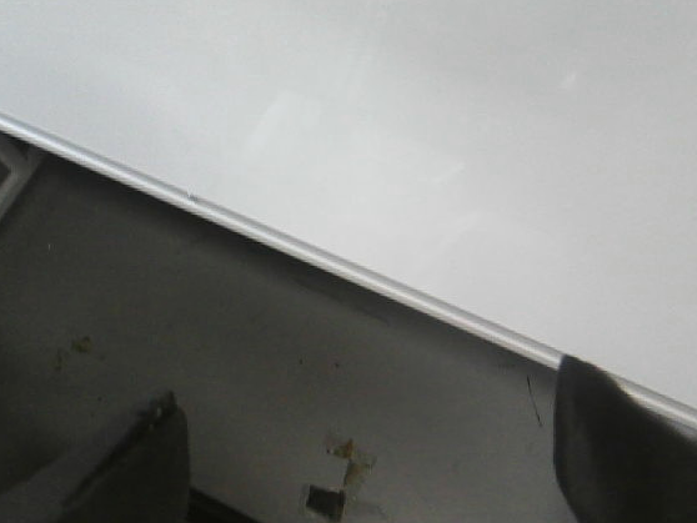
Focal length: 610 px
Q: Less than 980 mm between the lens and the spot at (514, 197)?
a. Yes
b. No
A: a
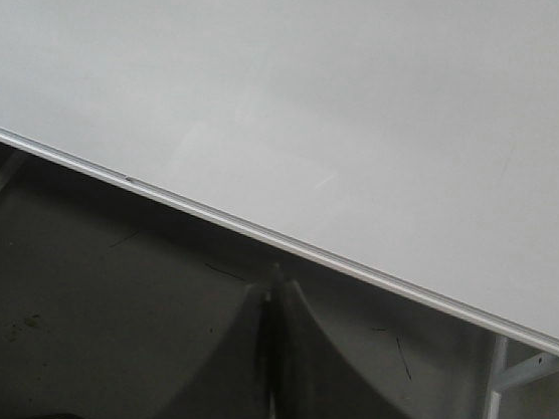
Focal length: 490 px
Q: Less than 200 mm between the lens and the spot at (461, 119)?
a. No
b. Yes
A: a
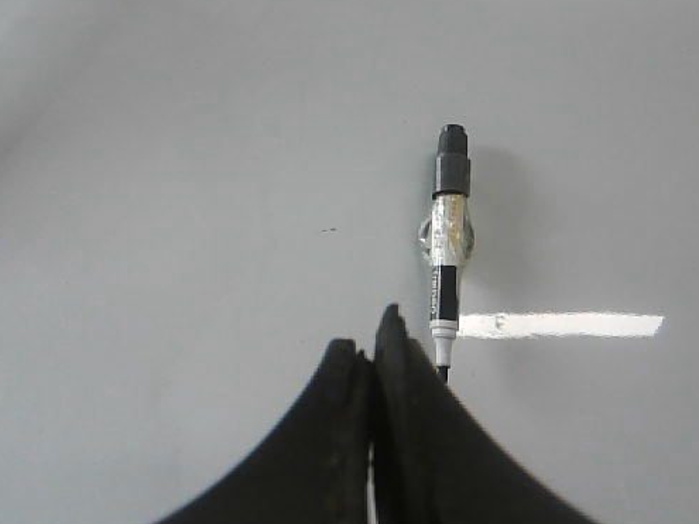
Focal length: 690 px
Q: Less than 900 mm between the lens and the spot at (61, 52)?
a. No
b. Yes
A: b
